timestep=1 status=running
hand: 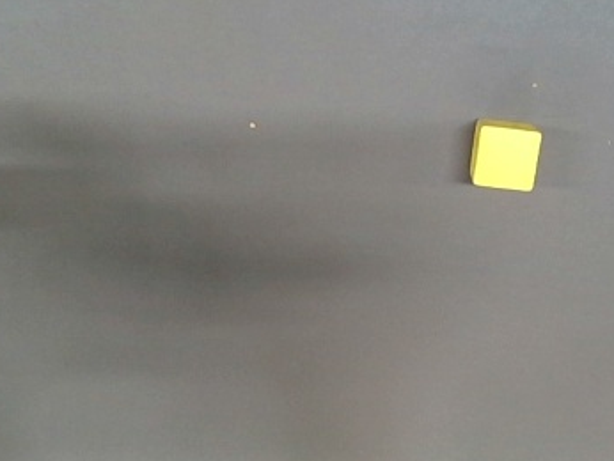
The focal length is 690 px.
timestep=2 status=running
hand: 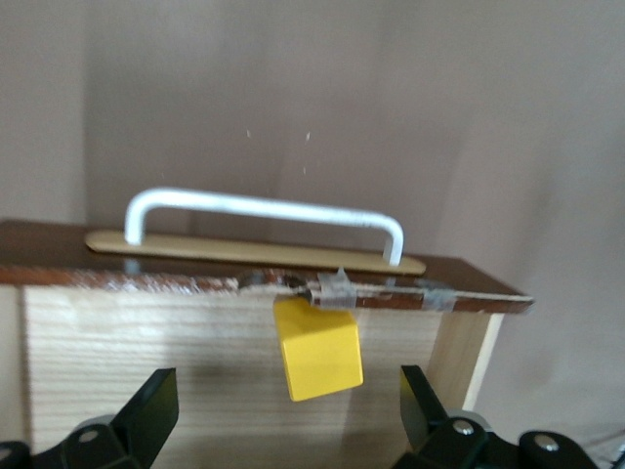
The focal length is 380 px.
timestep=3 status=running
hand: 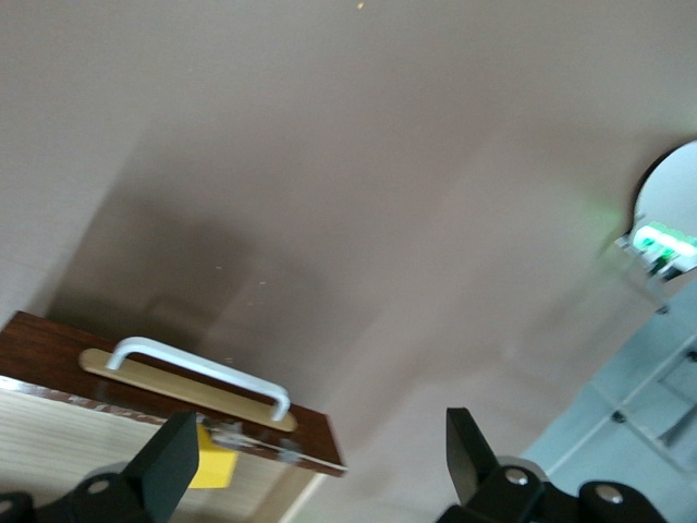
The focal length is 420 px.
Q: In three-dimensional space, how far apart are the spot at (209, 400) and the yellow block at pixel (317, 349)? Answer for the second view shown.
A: ~11.2 centimetres
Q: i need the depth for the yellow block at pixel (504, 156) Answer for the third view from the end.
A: ~55.0 centimetres
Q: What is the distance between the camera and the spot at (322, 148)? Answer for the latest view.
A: ~46.0 centimetres
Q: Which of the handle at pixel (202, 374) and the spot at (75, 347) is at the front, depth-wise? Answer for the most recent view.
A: the spot at (75, 347)
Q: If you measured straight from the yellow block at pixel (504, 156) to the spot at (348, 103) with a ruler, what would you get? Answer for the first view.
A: ~14.6 centimetres
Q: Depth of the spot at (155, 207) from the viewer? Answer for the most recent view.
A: ~44.3 centimetres
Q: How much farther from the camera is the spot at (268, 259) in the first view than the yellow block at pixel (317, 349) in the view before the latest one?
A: 43.8 centimetres
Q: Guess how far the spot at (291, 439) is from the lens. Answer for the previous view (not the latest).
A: ~30.8 centimetres
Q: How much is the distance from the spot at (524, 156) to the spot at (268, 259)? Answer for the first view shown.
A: ~25.7 centimetres
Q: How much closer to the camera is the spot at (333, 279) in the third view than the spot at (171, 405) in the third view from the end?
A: 18.6 centimetres
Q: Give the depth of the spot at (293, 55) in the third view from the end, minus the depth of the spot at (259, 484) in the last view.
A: 12.3 centimetres
